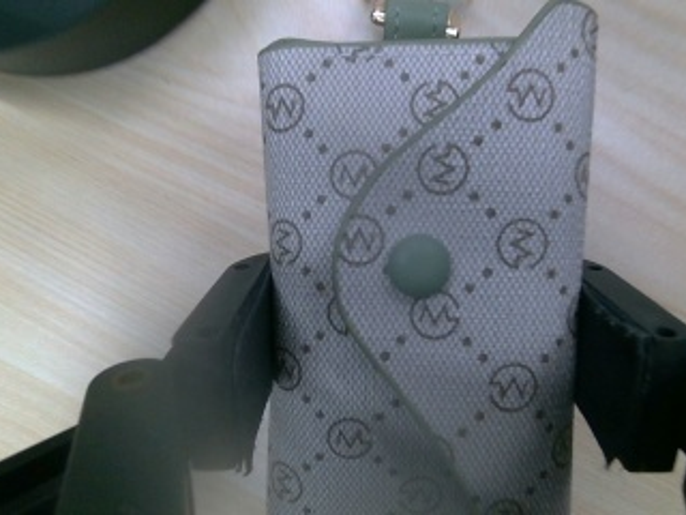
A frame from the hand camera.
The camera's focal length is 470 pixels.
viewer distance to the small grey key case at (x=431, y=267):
0.08 metres.
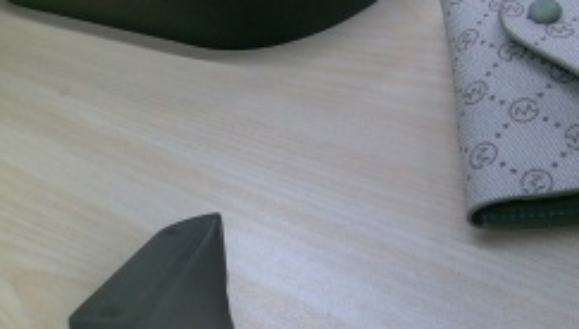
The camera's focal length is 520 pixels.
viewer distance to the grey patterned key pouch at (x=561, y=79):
0.15 metres.
